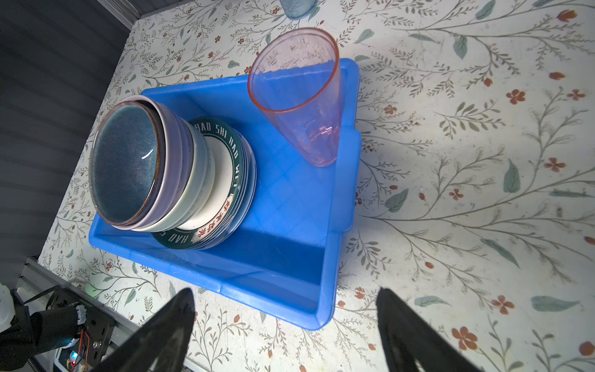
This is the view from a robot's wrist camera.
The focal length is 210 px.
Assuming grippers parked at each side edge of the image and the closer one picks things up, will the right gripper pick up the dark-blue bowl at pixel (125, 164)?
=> no
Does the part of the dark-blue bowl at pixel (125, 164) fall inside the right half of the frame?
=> no
